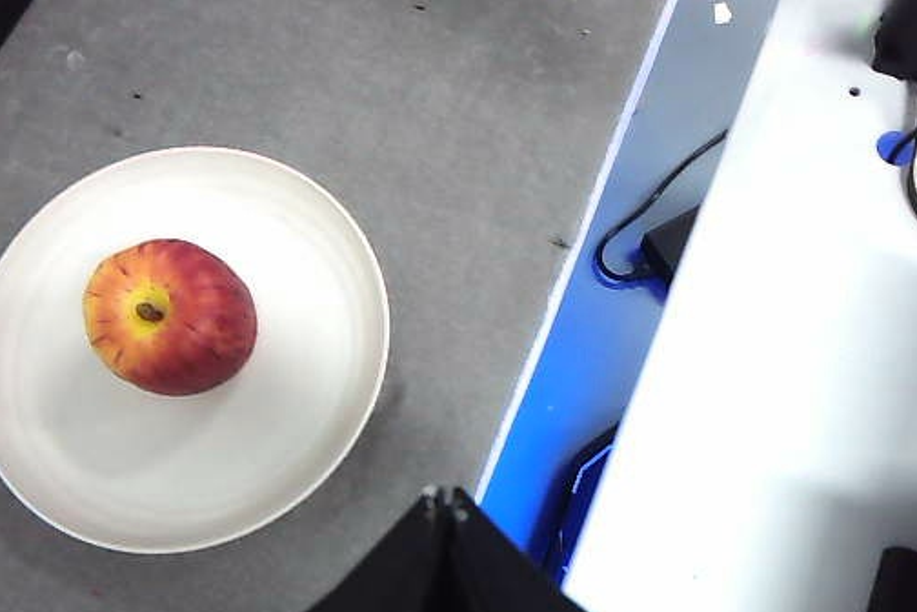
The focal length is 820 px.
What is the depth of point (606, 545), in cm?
37.3
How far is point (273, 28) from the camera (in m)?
0.465
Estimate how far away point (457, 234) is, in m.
0.424
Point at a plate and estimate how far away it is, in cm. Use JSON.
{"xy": [133, 470], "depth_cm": 38.9}
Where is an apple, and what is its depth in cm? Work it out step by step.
Pixel: (170, 316)
Endpoints: (84, 316), (255, 316)
Size in the image = 255 - 84 = 171 px
Actual size ~ 7.4 cm
Distance = focal length * actual size / size in the image = 820 * 7.4 / 171 = 35.5 cm
